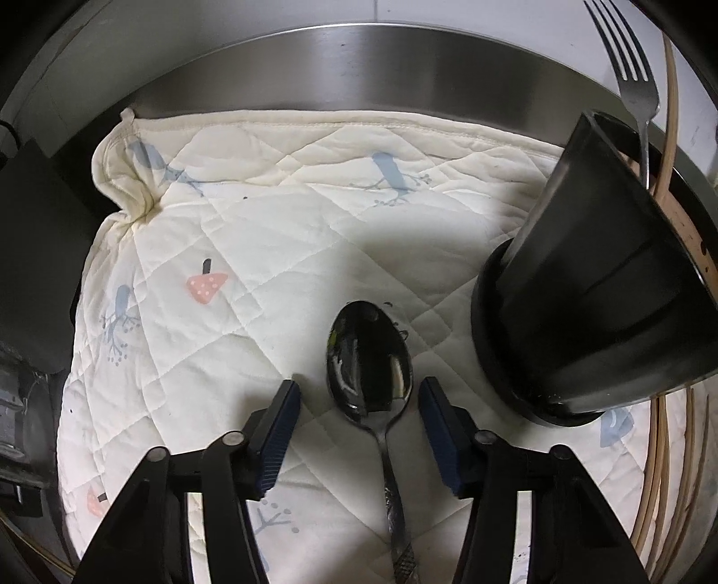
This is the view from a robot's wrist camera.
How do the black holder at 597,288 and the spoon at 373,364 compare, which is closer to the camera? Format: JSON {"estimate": "black holder"}
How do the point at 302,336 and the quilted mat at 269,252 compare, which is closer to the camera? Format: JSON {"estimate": "point at 302,336"}
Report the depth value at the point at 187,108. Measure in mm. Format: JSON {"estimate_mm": 128}
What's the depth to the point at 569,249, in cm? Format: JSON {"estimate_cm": 6.3}
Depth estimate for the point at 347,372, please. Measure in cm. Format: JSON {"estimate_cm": 10.9}
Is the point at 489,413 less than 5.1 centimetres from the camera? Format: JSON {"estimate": false}
